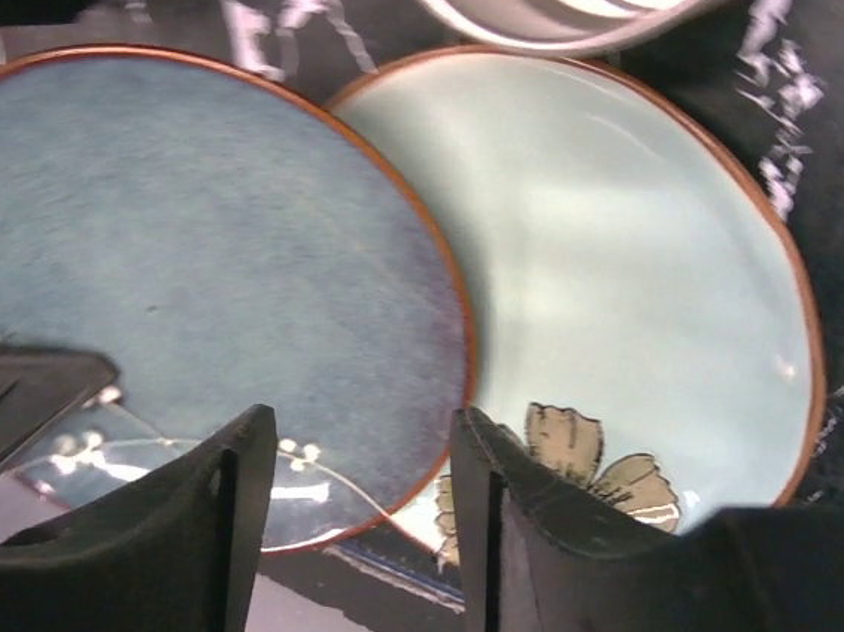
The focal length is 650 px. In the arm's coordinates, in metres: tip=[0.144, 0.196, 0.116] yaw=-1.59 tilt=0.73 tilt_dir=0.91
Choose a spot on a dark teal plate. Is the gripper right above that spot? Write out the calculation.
Dark teal plate: at (143, 213)
Spot straight below the gripper: (530, 292)
Gap right in the picture ≈ -0.114 m
Gap up in the picture ≈ 0.024 m
Picture right, in the arm's axes = (cos(yaw), sin(yaw)) = (cos(-1.59), sin(-1.59)) = (-0.019, -1.000)
Picture up, in the arm's axes = (-sin(yaw), cos(yaw)) = (1.000, -0.019)
Move = gap right * picture right + gap up * picture up = -0.114 * (-0.019, -1.000) + 0.024 * (1.000, -0.019) = (0.026, 0.114) m
Goal = tip + move = (0.144, 0.196) + (0.026, 0.114) = (0.170, 0.310) m
Length of the move = sqrt(0.026^2 + 0.114^2) = 0.117 m
Lined up (within 0.02 m)? 0.117 >= 0.02, so no
